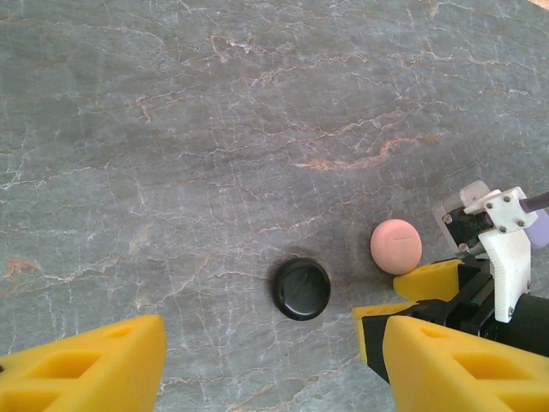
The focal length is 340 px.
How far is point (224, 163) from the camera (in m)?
0.28
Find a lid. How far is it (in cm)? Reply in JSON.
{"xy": [302, 287], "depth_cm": 26.2}
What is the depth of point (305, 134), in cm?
30.9
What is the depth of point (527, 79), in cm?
43.1
